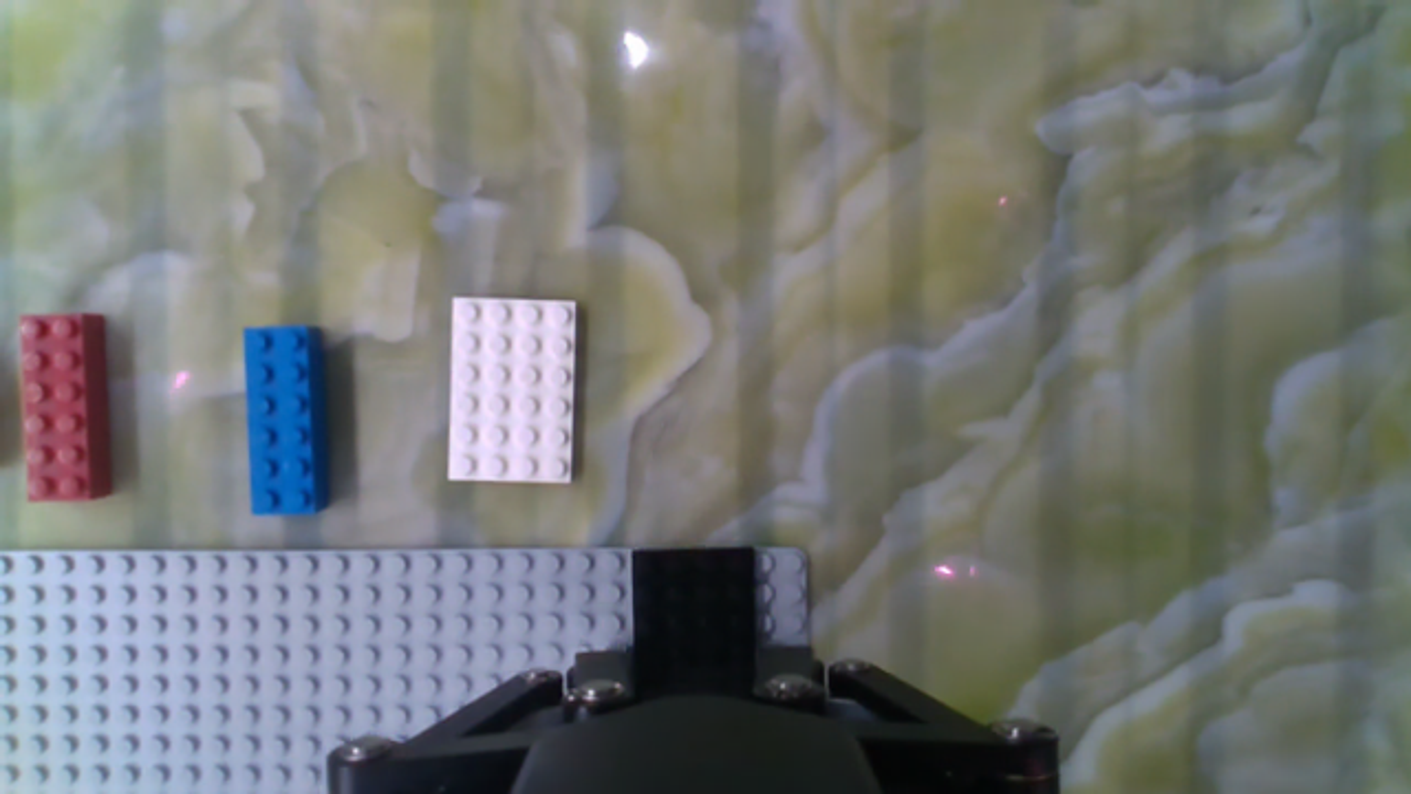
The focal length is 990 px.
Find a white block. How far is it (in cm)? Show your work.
Pixel: (514, 387)
Opposite edges: (513, 480), (517, 297)
Size in pixels = √((517 - 513)² + (480 - 297)²) = 183 px
Real size ≈ 4.8 cm
Distance = focal length · real size / size in pixels = 990 · 4.8 / 183 = 26.0 cm
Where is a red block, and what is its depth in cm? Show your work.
Pixel: (65, 406)
Opposite edges: (60, 313), (69, 498)
Size in pixels = √((69 - 60)² + (498 - 313)²) = 185 px
Real size ≈ 4.6 cm
Distance = focal length · real size / size in pixels = 990 · 4.6 / 185 = 24.6 cm
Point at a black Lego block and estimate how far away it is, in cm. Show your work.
Pixel: (695, 594)
Opposite edges: (632, 624), (756, 621)
Size in pixels = √((756 - 632)² + (624 - 621)²) = 124 px
Real size ≈ 3.0 cm
Distance = focal length · real size / size in pixels = 990 · 3.0 / 124 = 24.0 cm
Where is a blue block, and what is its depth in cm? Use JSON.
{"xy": [289, 415], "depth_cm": 25.2}
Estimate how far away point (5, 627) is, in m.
0.26
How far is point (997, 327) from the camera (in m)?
0.26
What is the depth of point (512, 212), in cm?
26.2
